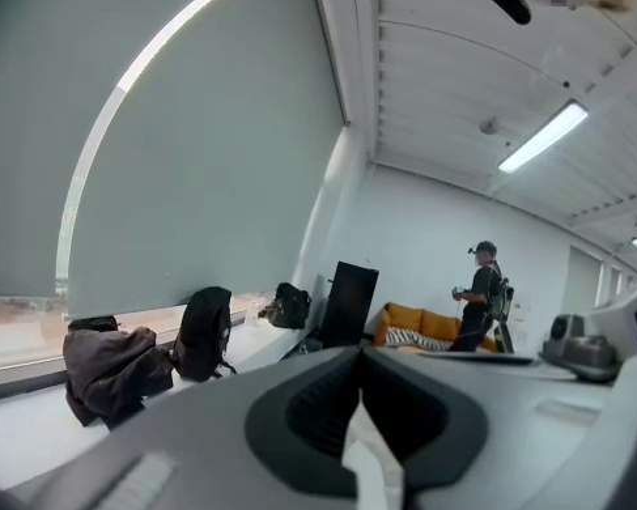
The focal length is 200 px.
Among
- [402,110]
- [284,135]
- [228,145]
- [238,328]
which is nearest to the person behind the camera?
[228,145]

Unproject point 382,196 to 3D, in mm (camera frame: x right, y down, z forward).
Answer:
(972, -910, 2847)

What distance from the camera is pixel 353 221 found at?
2.923 metres

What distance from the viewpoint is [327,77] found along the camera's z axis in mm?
1287

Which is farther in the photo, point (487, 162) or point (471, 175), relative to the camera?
point (471, 175)

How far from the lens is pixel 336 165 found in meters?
2.022

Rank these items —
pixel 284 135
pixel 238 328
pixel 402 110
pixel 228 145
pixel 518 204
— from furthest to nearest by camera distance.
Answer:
pixel 518 204 > pixel 402 110 > pixel 238 328 > pixel 284 135 > pixel 228 145

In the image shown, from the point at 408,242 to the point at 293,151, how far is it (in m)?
2.135

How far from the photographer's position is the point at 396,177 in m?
2.821

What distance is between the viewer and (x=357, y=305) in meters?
1.762

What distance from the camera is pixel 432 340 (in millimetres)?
2165

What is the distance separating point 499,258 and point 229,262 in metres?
3.523

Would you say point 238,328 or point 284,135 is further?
point 238,328

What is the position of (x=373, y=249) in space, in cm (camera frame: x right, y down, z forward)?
(80.8, -8.6, 282.0)

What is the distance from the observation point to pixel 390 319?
8.046 ft

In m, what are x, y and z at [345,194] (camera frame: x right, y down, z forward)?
(0.303, -0.703, 2.184)

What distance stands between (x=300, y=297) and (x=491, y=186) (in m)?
3.178

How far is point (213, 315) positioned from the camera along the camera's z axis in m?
0.776

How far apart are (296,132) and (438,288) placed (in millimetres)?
2688

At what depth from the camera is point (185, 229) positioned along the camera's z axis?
2.480ft

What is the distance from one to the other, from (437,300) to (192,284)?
290.2 centimetres

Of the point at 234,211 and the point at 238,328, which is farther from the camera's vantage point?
the point at 238,328

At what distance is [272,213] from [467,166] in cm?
285.0
